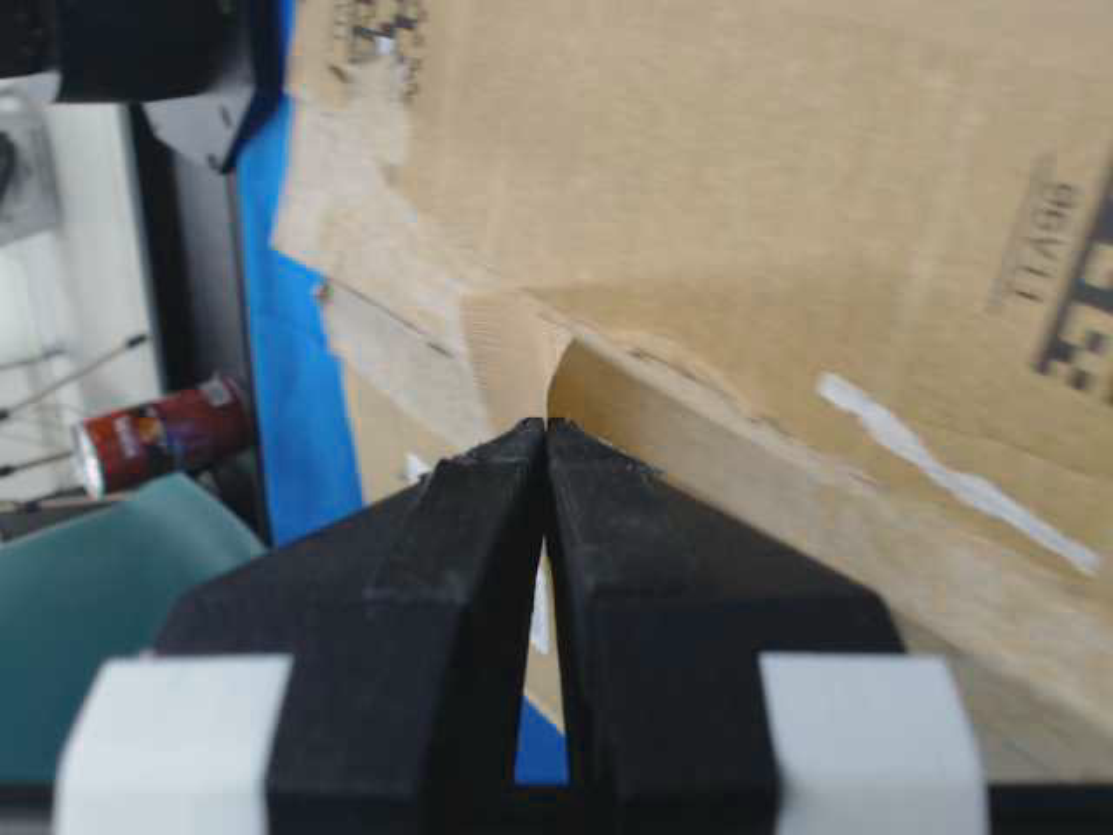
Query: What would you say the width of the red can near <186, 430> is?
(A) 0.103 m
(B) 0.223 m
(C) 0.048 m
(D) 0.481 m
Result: C
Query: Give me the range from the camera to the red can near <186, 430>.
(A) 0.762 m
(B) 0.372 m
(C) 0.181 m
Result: A
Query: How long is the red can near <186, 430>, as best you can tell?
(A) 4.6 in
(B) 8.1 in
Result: A
